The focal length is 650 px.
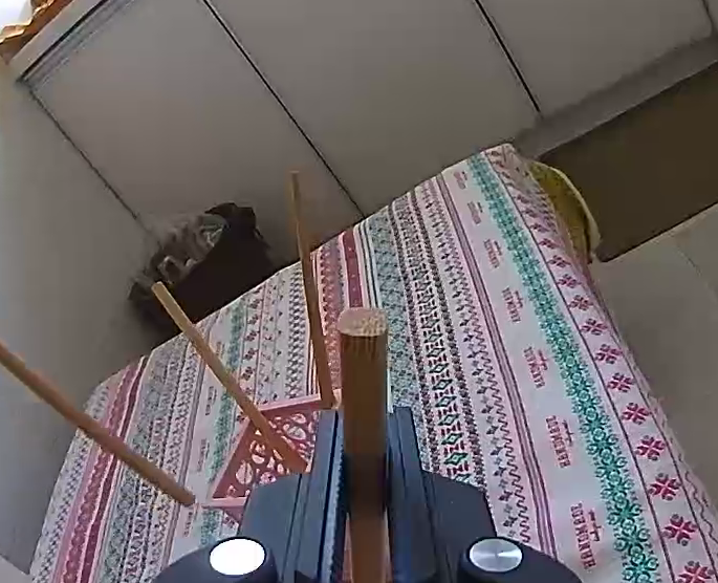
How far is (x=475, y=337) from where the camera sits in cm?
49.3

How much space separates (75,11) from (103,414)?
0.756 metres

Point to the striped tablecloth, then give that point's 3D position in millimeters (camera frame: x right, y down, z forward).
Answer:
[546, 355], at (130, 45, 433)

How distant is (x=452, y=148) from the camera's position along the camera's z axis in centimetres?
122.6

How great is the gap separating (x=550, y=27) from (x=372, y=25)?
0.329 m

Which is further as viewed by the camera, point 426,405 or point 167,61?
point 167,61

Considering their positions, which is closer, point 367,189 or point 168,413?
point 168,413

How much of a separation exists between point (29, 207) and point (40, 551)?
0.644 metres

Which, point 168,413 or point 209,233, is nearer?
point 168,413

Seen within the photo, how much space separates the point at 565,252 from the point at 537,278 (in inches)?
1.67

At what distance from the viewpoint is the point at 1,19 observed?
3.718 feet

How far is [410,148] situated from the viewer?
1.224 metres

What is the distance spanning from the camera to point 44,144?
1127 mm

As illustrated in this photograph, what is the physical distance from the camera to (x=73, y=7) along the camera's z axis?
1.035 m

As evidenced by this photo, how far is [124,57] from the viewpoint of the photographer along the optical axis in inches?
43.69

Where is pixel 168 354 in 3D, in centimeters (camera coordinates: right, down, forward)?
(-23.5, 7.9, 77.3)

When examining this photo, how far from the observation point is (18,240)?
96.4 centimetres

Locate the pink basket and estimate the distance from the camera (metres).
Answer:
(273,457), 0.387 metres

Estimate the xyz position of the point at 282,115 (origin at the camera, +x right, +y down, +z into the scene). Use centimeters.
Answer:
(-14.5, -33.0, 118.2)
